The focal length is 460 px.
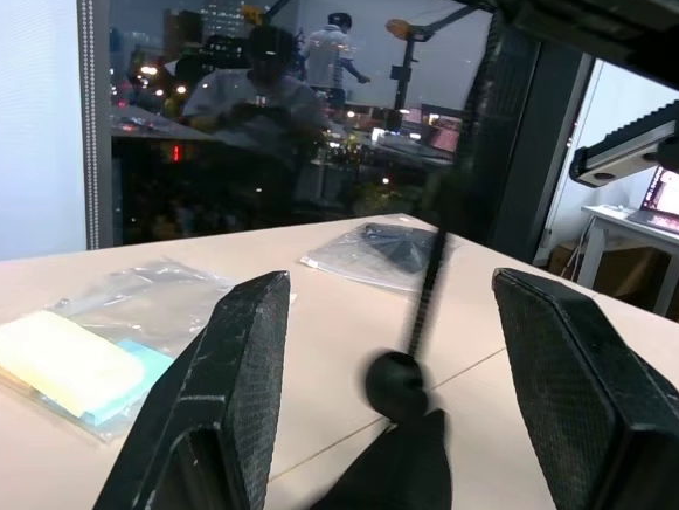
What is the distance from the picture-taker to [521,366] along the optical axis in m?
0.09

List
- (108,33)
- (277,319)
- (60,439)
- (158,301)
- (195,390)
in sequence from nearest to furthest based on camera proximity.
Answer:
(195,390) → (277,319) → (60,439) → (158,301) → (108,33)

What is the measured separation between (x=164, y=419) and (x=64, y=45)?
2.648 ft

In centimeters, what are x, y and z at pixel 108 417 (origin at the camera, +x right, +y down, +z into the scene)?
(-15.0, 10.5, 30.2)

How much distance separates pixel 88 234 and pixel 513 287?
33.21 inches

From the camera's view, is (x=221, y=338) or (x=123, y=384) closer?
(x=221, y=338)

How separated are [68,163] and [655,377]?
0.87 metres

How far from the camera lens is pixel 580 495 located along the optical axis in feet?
0.22

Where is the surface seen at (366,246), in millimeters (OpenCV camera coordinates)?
(38, -12, 653)

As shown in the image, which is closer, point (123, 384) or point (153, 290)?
point (123, 384)

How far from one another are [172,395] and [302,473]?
244 millimetres

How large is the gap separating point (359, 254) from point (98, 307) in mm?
325

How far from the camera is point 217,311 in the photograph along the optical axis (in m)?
0.08

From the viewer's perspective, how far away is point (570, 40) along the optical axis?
4.02 inches

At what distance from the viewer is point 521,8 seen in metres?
0.10

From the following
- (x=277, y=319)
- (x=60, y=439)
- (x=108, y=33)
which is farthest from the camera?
(x=108, y=33)

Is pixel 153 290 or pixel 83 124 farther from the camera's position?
pixel 83 124

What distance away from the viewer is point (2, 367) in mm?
323

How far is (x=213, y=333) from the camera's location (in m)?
0.07

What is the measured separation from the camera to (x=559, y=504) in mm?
74

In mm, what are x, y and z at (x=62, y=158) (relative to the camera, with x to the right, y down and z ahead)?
(-451, -157, 755)

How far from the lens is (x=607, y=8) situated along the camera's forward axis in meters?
0.09
